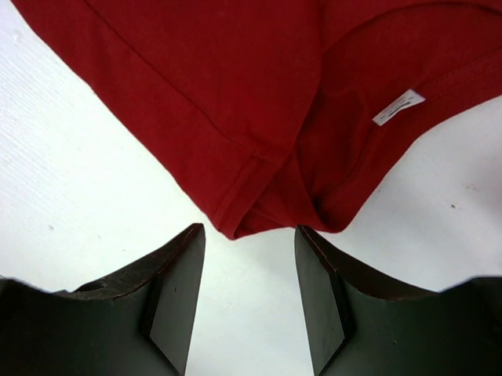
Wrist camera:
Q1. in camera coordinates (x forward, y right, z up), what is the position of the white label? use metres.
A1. (0.165, 0.088, 0.048)

